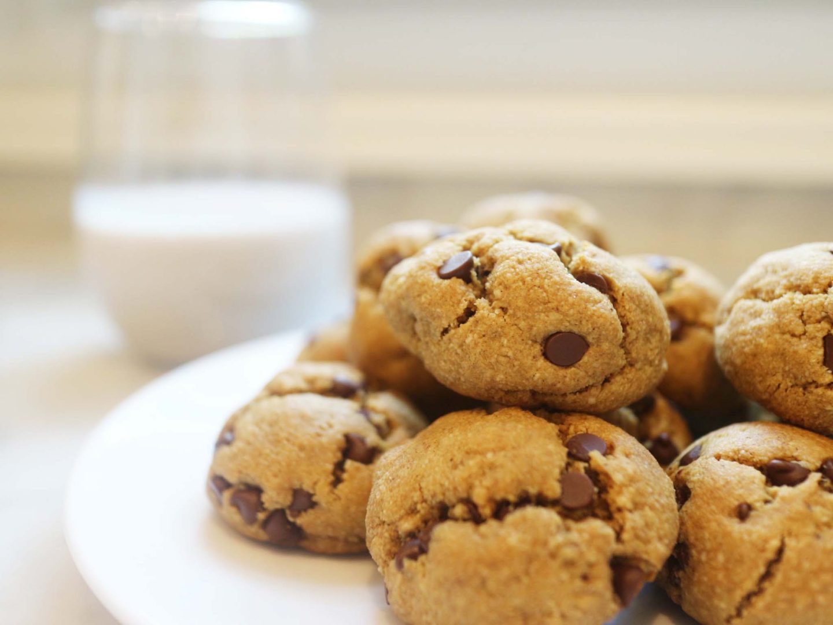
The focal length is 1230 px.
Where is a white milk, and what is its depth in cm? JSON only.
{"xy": [215, 259], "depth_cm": 36.9}
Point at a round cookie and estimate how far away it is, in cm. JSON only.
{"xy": [528, 318], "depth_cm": 24.3}
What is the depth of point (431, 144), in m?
0.48
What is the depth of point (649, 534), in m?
0.23
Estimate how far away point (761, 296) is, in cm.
25.9
